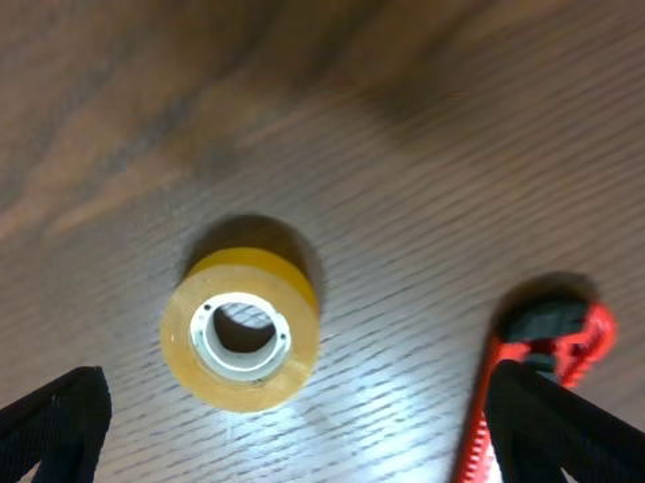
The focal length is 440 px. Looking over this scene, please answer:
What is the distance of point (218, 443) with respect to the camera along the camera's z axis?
0.181 m

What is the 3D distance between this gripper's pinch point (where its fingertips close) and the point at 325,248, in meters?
0.070

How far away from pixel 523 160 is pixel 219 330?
0.124 metres

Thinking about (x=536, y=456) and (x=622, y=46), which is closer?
(x=536, y=456)

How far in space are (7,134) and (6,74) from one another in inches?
0.79

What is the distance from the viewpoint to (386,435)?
18.0 centimetres

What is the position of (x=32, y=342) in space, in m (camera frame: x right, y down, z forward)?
(-0.116, 0.041, 0.166)

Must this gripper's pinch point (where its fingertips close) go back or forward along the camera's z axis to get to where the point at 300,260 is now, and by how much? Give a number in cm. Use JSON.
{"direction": "forward", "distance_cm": 6.3}

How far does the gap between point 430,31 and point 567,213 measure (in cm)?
7.7

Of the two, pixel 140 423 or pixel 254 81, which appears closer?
pixel 254 81

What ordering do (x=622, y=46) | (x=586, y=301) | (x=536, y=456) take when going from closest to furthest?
(x=536, y=456)
(x=622, y=46)
(x=586, y=301)

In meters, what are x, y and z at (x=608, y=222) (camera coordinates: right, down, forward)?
(0.098, -0.007, 0.156)

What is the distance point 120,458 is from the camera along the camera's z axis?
18.2 cm

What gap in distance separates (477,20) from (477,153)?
0.041 meters

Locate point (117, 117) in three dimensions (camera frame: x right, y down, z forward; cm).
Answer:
(-7.0, -4.2, 14.3)

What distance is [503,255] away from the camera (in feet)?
0.520

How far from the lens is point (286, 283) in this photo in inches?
5.60

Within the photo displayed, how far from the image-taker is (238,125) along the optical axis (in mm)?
144

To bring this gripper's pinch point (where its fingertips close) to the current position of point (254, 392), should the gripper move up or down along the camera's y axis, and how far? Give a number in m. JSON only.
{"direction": "down", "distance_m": 0.019}

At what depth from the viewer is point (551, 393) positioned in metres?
0.076

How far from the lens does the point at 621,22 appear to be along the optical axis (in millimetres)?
138

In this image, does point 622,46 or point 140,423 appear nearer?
point 622,46

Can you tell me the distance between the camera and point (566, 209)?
15.4cm

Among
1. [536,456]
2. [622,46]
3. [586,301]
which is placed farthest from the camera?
[586,301]

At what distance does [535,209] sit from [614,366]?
2.83 inches

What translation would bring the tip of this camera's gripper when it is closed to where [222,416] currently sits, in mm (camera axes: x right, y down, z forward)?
(-35, 38, 82)

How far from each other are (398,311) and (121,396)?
11.7cm
